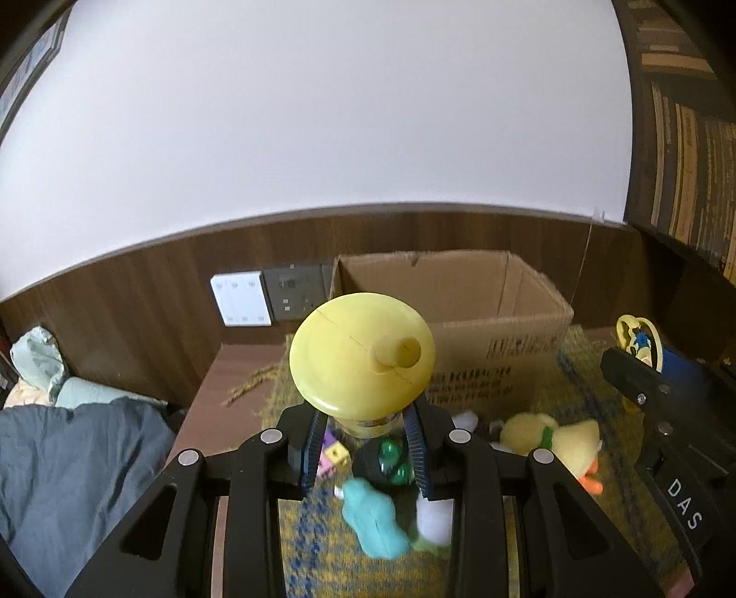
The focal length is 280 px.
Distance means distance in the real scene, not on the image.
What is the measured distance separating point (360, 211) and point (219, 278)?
23.2 cm

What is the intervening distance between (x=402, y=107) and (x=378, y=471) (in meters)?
0.415

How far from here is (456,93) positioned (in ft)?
0.919

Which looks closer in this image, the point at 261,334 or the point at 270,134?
the point at 270,134

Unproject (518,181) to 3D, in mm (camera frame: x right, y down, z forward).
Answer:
(226, -192, 342)

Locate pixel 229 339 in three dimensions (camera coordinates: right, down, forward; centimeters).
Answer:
(-24.2, 4.9, 46.6)

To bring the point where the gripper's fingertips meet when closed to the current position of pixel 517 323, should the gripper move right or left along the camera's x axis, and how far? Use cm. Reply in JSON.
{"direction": "right", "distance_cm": 13.2}

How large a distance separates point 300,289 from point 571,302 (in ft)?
1.487

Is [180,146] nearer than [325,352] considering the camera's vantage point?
No

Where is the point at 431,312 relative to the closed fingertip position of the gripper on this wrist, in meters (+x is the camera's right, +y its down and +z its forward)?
(0.092, -0.034, 0.255)

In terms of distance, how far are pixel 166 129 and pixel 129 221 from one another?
0.634 ft

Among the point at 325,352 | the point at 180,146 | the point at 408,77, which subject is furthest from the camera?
the point at 180,146

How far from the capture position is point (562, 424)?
272 mm

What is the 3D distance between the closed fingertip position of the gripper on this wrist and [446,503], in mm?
131

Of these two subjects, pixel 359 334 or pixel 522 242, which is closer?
pixel 359 334

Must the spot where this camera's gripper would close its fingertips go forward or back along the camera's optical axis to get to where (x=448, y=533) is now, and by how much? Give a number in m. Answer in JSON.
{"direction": "forward", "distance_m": 0.020}

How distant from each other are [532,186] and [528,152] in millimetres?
55

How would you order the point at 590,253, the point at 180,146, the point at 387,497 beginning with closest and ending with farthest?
1. the point at 387,497
2. the point at 180,146
3. the point at 590,253

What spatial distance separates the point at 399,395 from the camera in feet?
0.232

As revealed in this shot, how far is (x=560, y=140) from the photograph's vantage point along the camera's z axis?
0.294m

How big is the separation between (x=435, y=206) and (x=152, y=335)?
1.936 feet

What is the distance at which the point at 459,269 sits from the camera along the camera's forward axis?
35.1 centimetres

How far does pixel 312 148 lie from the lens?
0.332m

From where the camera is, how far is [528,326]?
0.725ft

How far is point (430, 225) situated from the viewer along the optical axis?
345 mm

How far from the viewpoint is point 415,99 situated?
0.950 feet

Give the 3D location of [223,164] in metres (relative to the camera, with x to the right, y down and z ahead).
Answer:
(-0.208, -0.217, 0.339)
